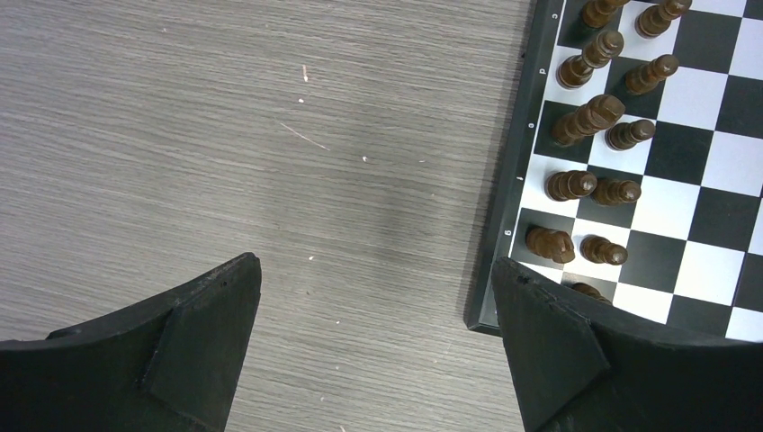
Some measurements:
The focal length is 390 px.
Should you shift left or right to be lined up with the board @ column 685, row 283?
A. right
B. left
A
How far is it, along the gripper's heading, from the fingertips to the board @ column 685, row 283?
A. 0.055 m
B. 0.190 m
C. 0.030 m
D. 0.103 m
C
